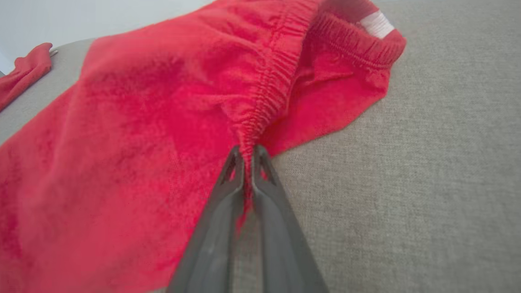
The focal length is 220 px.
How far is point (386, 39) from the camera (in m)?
0.134
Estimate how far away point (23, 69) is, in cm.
31.8
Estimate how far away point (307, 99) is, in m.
0.143
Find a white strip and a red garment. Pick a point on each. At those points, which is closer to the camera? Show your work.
White strip: pixel (376, 24), depth ≈ 13.5 cm
Red garment: pixel (261, 69), depth ≈ 10.9 cm
Depths: 10.9 < 13.5
Answer: red garment
